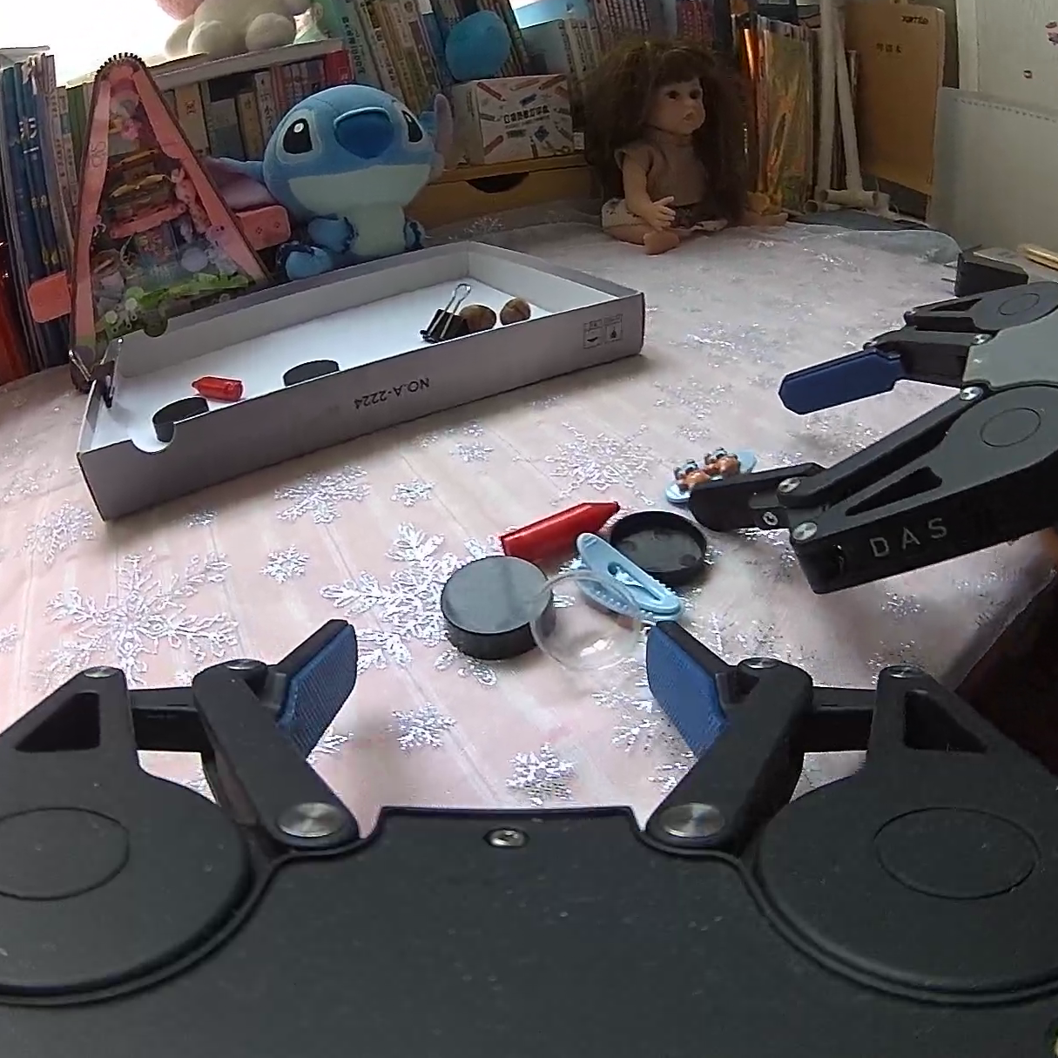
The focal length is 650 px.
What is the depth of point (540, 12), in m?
0.655
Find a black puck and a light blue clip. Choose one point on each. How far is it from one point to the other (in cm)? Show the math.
Black puck: pixel (497, 607), depth: about 18.3 cm
Light blue clip: pixel (623, 589), depth: about 18.5 cm
Difference across the image: about 3.7 cm
Depth difference = 18.5 - 18.3 = 0.2 cm
Distance = sqrt(difference across the image^2 + depth difference^2) = sqrt(3.7^2 + 0.2^2) = 3.7 cm
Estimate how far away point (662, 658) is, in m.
0.133
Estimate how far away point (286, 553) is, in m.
0.228
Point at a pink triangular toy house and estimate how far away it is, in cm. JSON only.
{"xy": [140, 221], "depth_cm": 41.0}
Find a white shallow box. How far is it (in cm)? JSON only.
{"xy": [371, 401], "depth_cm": 29.0}
